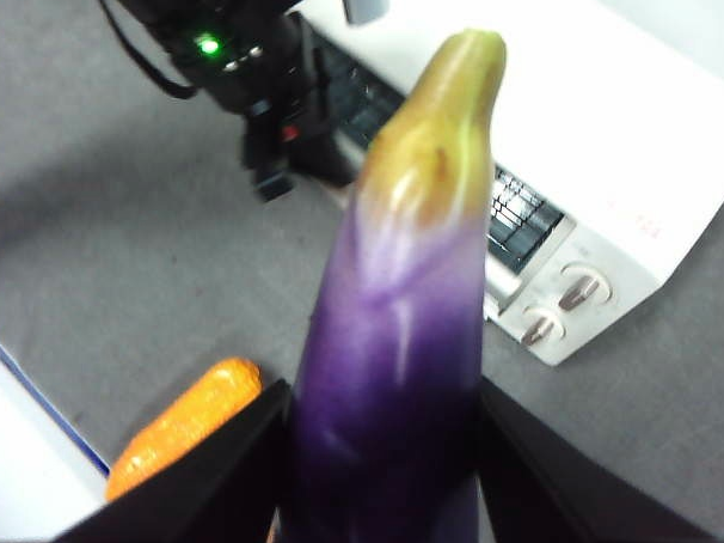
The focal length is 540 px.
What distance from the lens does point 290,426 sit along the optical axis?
103 millimetres

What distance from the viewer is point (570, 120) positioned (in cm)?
37.9

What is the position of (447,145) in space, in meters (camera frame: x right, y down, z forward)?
(0.015, -0.022, 0.094)

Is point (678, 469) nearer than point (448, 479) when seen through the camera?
No

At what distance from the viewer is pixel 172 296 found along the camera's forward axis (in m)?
0.501

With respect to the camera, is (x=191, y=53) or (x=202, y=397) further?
(x=202, y=397)

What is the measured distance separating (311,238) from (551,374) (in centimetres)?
26.8

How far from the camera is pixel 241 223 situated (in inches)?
21.46

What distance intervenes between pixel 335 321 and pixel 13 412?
45.6cm

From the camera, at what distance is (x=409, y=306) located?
8.8 cm

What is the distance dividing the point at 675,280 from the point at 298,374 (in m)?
0.584

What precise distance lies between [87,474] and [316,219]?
29.7cm

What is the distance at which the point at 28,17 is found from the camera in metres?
0.645

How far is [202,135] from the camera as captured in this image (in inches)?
23.25

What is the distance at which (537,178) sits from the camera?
1.148 feet

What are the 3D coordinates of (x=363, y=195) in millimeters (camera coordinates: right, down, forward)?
(0, -13, 95)

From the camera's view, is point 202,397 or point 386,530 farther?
point 202,397
